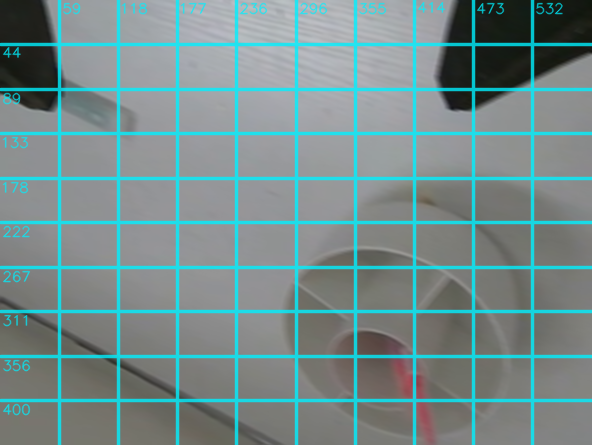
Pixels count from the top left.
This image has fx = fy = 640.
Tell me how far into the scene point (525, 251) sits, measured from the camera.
18.6 inches
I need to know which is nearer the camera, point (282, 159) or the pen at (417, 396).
the pen at (417, 396)
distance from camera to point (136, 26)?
19.9 inches
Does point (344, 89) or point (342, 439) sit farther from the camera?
point (342, 439)
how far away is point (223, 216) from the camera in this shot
22.1 inches
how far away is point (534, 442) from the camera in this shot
21.4 inches
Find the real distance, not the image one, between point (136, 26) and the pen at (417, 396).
13.7 inches
